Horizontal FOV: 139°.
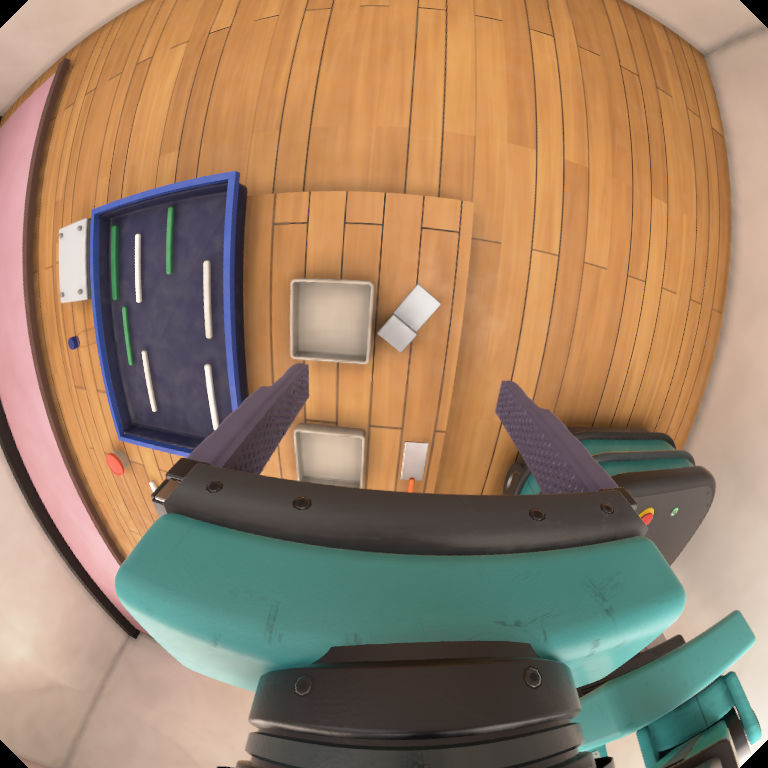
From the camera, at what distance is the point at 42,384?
61.3 cm

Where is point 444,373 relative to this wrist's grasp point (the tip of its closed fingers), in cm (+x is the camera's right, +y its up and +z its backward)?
(8.9, 2.1, -32.0)

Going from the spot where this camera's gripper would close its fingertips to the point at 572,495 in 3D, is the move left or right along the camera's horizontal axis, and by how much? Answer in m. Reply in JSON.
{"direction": "right", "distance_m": 0.040}

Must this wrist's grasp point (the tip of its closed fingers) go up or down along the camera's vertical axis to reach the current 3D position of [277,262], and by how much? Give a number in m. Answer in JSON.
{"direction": "up", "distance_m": 0.202}

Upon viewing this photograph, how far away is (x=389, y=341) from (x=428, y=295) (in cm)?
9.6

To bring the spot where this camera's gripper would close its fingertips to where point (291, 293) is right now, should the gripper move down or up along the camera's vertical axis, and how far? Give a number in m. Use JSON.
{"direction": "up", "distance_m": 0.143}

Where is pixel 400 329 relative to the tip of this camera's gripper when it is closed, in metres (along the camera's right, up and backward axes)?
(0.011, 0.087, -0.271)

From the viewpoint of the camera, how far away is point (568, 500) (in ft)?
0.240

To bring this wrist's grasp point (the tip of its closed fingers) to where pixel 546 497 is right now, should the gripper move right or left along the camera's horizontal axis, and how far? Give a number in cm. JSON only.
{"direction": "right", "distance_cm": 3.1}

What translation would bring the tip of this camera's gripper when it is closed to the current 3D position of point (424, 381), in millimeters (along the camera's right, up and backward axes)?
(55, 7, -327)

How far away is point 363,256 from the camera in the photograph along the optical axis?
0.465 metres

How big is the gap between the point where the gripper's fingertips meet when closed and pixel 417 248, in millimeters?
331

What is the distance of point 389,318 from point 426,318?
0.063 m

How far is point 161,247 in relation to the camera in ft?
1.483

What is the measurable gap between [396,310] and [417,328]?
0.146ft

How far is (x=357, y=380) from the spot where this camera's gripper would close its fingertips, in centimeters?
33.7

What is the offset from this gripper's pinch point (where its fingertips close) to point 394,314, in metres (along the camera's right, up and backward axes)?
(0.002, 0.109, -0.266)

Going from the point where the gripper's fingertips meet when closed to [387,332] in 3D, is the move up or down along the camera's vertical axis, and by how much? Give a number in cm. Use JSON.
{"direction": "up", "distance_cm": 8.2}

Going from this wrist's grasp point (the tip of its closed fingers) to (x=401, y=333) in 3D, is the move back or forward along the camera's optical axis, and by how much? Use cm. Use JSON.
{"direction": "forward", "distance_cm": 27.3}

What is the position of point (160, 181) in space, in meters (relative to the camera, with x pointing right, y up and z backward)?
(-0.482, 0.437, -0.459)
